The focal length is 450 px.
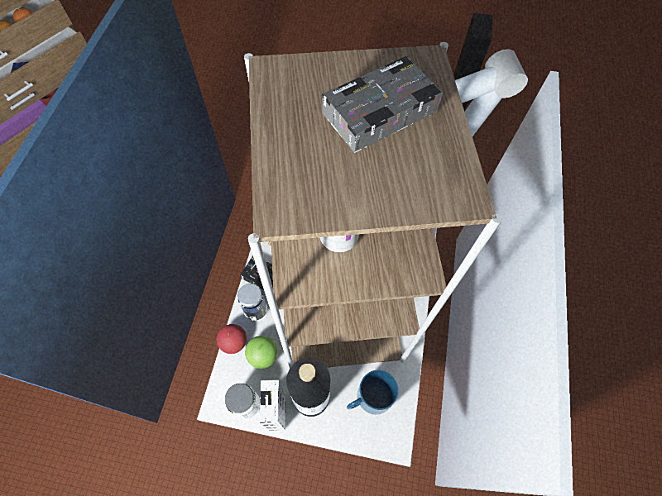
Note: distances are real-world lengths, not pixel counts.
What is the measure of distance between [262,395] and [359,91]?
0.651 metres

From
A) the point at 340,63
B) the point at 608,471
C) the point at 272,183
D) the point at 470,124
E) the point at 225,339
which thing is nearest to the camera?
the point at 272,183

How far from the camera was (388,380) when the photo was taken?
3.596 feet

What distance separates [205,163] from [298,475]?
1165 millimetres

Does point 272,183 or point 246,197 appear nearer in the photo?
point 272,183

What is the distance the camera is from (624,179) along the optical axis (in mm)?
2184

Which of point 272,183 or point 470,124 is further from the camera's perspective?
point 470,124

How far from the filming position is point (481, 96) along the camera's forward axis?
0.962 m

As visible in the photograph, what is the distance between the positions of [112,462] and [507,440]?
4.422ft

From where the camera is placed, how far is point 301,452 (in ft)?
5.342

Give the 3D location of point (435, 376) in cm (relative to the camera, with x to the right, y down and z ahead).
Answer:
(40.4, 49.7, 175.5)

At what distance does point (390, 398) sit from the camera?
1110mm

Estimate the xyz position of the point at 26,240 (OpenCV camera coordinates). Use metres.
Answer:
(-0.578, -0.013, 0.864)

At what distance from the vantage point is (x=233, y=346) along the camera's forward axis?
1109 millimetres

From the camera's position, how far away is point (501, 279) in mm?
1265

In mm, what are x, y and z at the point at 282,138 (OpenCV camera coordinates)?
(-61, -137, 570)

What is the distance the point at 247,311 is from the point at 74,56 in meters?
1.525

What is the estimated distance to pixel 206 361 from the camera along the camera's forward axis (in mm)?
1769

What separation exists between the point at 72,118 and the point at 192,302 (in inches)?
39.13

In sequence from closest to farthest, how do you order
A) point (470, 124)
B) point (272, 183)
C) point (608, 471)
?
point (272, 183)
point (470, 124)
point (608, 471)

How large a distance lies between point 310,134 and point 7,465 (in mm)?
1764

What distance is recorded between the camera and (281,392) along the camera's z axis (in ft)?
3.336

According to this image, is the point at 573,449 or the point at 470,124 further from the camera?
the point at 573,449
